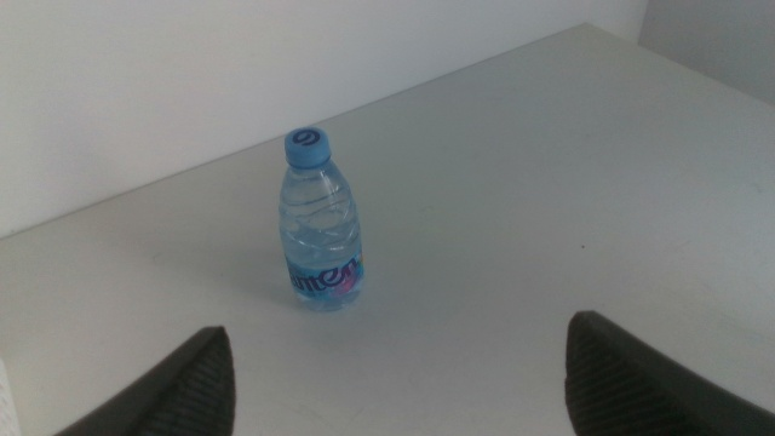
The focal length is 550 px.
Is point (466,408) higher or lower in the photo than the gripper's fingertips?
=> Lower
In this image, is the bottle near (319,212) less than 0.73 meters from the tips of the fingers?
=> Yes
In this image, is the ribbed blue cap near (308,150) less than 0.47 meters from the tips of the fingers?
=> Yes
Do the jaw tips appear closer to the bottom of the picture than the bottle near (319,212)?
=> Yes
